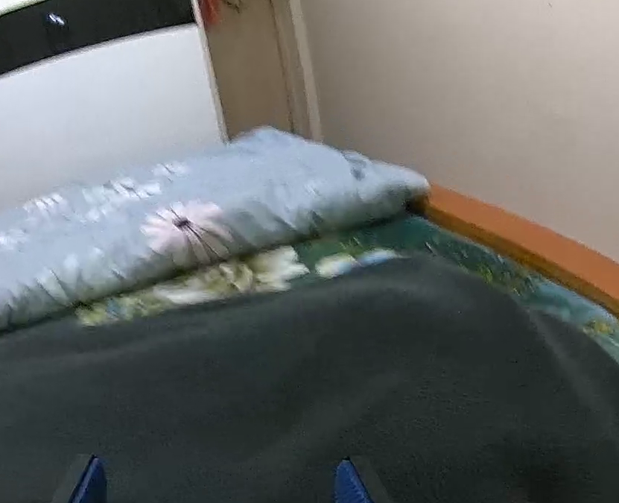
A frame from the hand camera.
Input: Is pixel (402, 271) nearer to the camera than pixel (440, 355), or the other way round?
Output: pixel (440, 355)
Input: Distance of pixel (544, 181) from the lens (centimeters)? Digits only.
Output: 174.0
Input: Distance of pixel (297, 245) from camera < 150 cm?
Output: yes
Input: What's nearer the camera in this picture, pixel (470, 395) or pixel (556, 43)?
Output: pixel (470, 395)
Input: Distance between pixel (470, 395) and pixel (297, 245) please
Give it in centimeters. Digits only.
Output: 58.3
